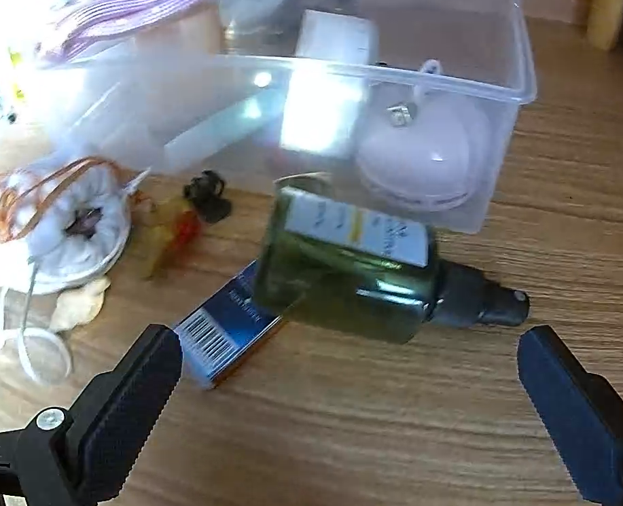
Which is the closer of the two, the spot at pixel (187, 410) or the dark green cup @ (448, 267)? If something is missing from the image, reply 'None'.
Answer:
None
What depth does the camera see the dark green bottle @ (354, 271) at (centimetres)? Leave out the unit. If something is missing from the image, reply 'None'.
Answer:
11.6
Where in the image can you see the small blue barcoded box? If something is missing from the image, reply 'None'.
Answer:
(229, 332)
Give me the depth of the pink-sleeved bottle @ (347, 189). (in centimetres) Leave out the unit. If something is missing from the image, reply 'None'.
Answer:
None
